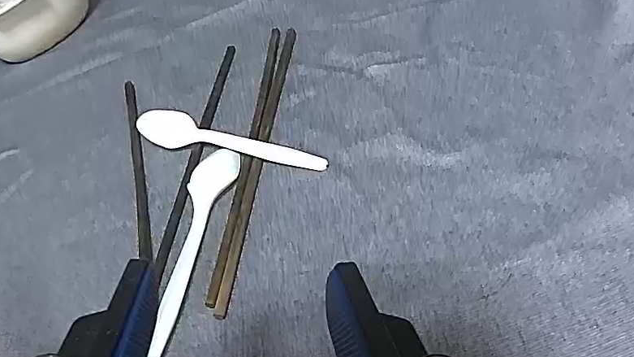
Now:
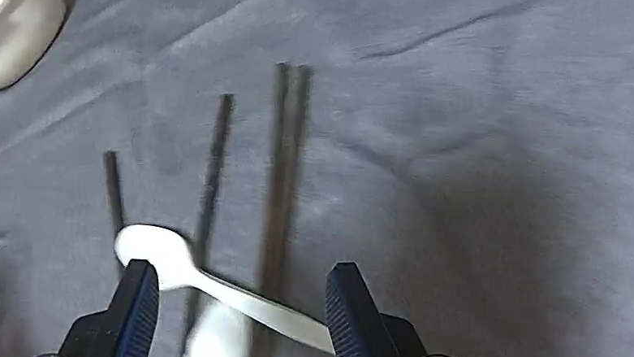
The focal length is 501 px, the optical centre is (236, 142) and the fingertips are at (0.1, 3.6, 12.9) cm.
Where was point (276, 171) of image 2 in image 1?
[267, 82]
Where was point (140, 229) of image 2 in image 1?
[155, 113]
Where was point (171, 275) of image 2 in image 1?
[181, 137]
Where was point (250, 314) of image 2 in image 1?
[242, 151]
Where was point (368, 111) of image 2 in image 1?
[337, 49]
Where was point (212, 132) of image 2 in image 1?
[218, 66]
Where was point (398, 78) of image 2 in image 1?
[359, 33]
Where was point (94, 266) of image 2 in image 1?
[109, 153]
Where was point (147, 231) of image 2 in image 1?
[160, 113]
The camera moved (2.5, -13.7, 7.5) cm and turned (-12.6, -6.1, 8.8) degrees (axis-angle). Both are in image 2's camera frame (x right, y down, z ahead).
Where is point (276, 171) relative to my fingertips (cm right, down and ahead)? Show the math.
Match in image 1: (267, 82)
Lens distortion: small
Without the rotation = (267, 82) rotated by (12.6, 6.1, -8.8) degrees = (305, -45)
Disparity in y = -45 - 171 = -216 px
Pixels from centre = -45 - 142 = -187 px
Depth = (focal length × move down - pixels from centre × move ahead) / disparity = (501 × (-13.7) - (-187) × 7.5) / (-216) = (-6863.7 - (-1402.5)) / (-216) = -5461.2 / (-216) = 25.3 cm
Right of the camera = (x - centre x) × depth / focal length = (276 - 236) × 25.3 / 501 = 2.0 cm
Down from the camera = (y - centre y) × depth / focal length = (171 - 142) × 25.3 / 501 = 1.5 cm
From the fingertips = (right, down, depth) - fingertips = (2.0, 1.5, 25.3) - (0.1, 3.6, 12.9) = (1.9, -2.1, 12.4) cm
Is that point where the fingertips would close? no
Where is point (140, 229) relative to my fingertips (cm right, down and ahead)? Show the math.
Match in image 1: (155, 113)
Lens distortion: small
Without the rotation = (155, 113) rotated by (12.6, 6.1, -8.8) degrees = (195, 10)
Disparity in y = 10 - 229 = -219 px
Pixels from centre = 10 - 142 = -132 px
Depth = (focal length × move down - pixels from centre × move ahead) / disparity = (501 × (-13.7) - (-132) × 7.5) / (-219) = (-6863.7 - (-990)) / (-219) = -5873.7 / (-219) = 26.8 cm
Right of the camera ≈ -5.2 cm
Down from the camera ≈ 4.8 cm
From the fingertips = (right, down, depth) - fingertips = (-5.2, 4.8, 26.8) - (0.1, 3.6, 12.9) = (-5.3, 1.2, 13.9) cm
Is that point where the fingertips would close? no
